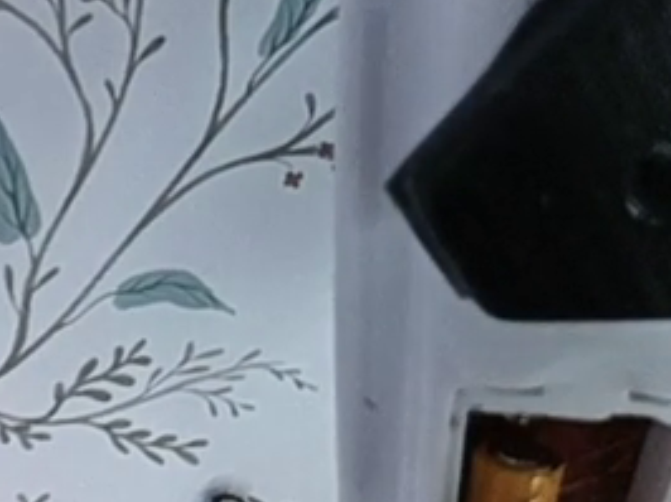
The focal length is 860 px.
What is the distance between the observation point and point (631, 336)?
0.229ft

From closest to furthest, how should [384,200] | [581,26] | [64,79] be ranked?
[581,26] < [384,200] < [64,79]

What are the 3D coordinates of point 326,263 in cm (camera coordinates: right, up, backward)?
(-0.2, -0.3, -19.4)

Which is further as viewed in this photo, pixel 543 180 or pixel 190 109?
pixel 190 109

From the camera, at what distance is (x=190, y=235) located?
18.9 centimetres

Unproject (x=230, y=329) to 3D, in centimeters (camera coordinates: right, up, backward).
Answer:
(-2.4, -1.8, -19.7)

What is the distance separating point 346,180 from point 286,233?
12.0 centimetres

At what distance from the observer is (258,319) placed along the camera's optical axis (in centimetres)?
19.7

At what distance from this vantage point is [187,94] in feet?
0.585

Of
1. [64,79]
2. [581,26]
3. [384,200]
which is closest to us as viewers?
[581,26]

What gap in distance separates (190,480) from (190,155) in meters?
0.082

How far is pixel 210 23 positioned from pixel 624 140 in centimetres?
13.5

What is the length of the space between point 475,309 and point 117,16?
12.7cm

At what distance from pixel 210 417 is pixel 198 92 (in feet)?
0.254

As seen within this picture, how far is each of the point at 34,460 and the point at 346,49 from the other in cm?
17.3

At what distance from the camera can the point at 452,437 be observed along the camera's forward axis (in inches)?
3.16

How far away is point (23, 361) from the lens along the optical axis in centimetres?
19.5

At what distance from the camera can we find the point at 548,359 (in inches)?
2.85

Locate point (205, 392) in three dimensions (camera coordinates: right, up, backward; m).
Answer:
(-0.031, -0.033, -0.202)

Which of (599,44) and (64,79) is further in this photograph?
(64,79)

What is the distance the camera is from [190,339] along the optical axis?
0.647 ft

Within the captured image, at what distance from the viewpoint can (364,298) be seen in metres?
0.079

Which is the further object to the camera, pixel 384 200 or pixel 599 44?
pixel 384 200
